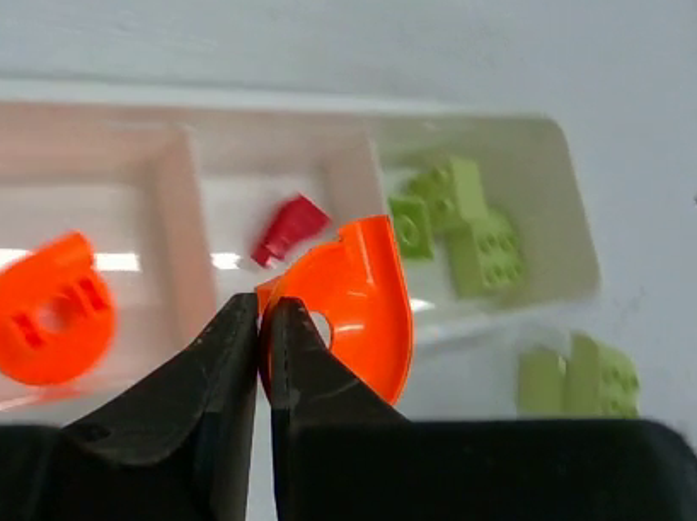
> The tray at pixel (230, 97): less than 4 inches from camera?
no
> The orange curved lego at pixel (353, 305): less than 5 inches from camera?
no
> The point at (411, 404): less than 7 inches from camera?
no
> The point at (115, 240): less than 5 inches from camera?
no
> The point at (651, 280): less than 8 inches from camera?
no
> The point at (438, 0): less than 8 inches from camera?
no
